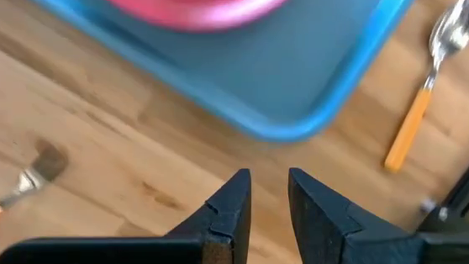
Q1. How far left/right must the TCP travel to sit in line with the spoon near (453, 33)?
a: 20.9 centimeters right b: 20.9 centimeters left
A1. a

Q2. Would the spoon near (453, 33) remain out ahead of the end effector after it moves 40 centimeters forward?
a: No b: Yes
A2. a

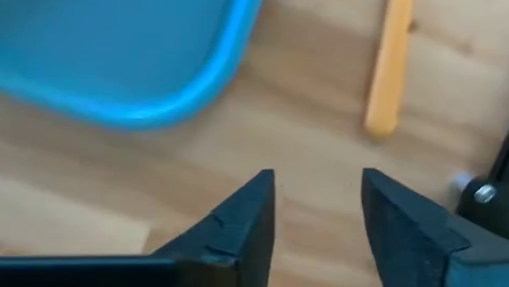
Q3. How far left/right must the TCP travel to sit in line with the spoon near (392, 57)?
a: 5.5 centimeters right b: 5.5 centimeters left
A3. a

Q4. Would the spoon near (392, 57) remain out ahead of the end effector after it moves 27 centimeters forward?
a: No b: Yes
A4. a

